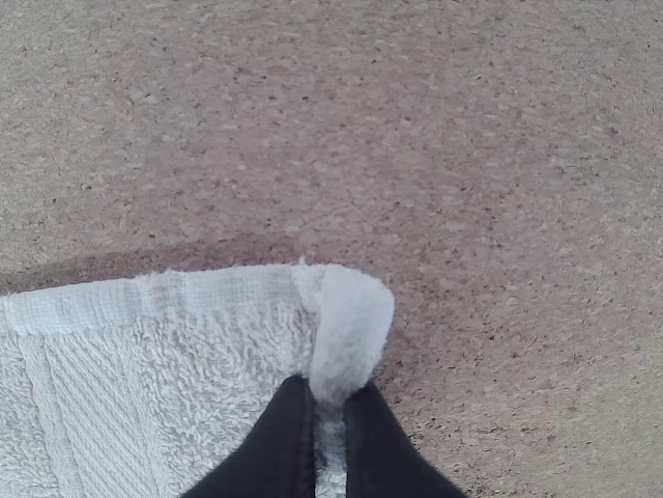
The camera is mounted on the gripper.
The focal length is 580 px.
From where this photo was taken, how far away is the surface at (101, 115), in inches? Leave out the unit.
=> 3.9
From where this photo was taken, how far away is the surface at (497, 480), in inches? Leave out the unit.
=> 4.3
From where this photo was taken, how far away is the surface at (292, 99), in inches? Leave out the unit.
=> 3.9
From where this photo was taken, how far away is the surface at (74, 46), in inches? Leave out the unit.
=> 3.8
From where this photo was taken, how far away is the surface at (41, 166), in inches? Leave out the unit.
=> 3.9
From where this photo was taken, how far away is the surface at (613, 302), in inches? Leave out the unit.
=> 4.1
